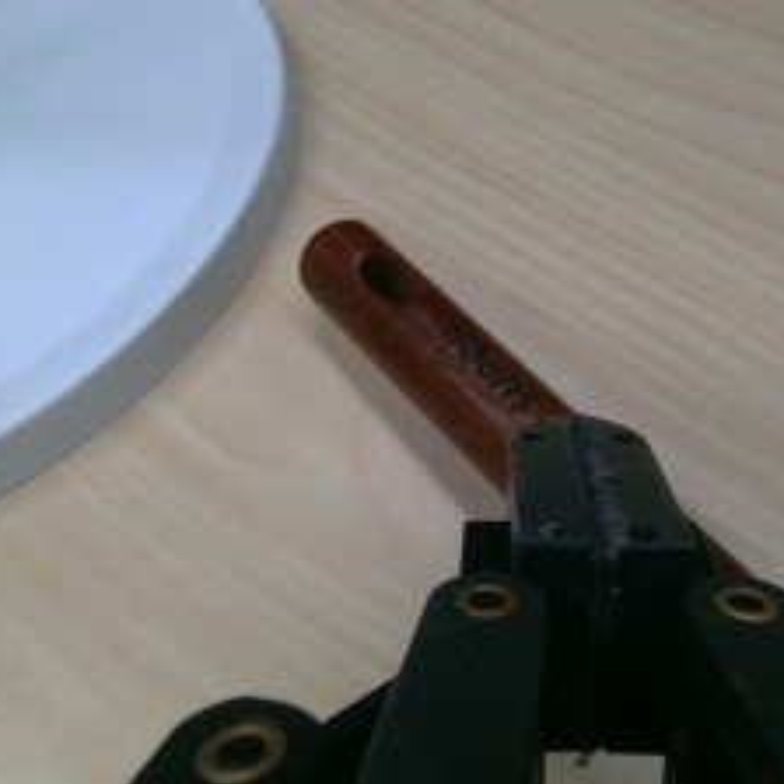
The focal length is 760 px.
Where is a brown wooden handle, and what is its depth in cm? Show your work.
Pixel: (432, 351)
Endpoints: (395, 379), (462, 313)
Apparent size = √((462 - 395)² + (379 - 313)²) = 94 px
Physical size ≈ 1.5 cm
Depth = focal length × physical size / apparent size = 760 × 1.5 / 94 = 12.1 cm
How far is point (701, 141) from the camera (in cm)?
18.2
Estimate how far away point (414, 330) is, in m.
0.119
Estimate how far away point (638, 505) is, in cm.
8.1
